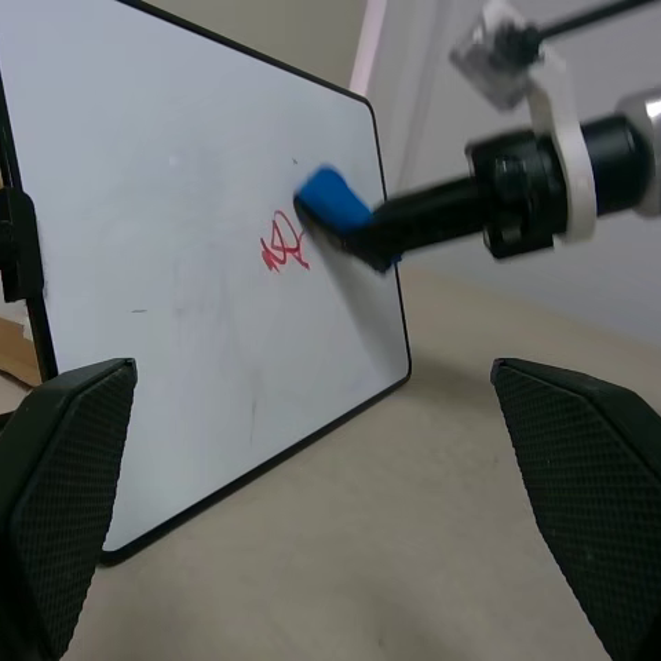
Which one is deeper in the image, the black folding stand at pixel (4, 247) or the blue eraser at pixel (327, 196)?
blue eraser

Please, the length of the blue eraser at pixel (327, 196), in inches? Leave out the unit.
1.4

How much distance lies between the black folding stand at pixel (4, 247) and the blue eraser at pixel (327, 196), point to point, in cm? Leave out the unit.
17.3

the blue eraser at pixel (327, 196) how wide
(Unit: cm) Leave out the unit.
2.5

